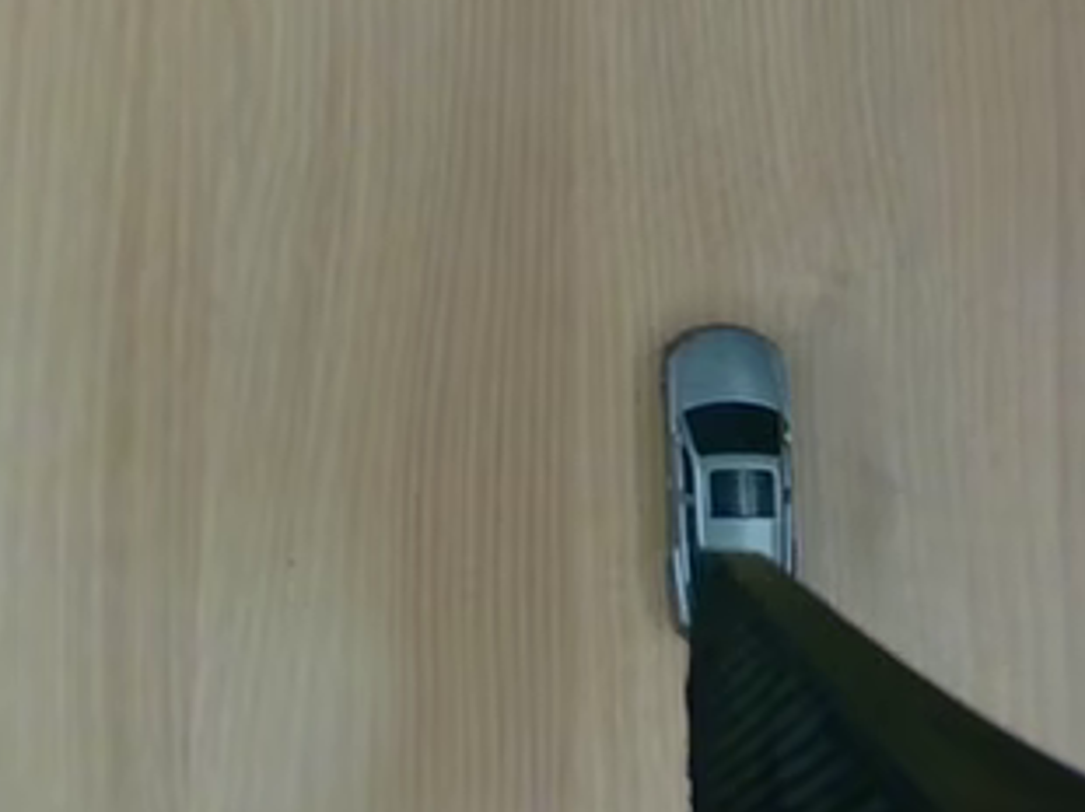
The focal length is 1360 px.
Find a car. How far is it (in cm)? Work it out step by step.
Location: (729, 488)
Endpoints: (670, 480), (789, 476)
Apparent span = sqrt((789 - 670)^2 + (480 - 476)^2) = 119 px
True span ≈ 2.4 cm
Distance = focal length * true span / apparent span = 1360 * 2.4 / 119 = 27.4 cm
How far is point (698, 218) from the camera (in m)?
0.312
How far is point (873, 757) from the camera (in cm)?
7.7
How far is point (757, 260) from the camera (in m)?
0.310
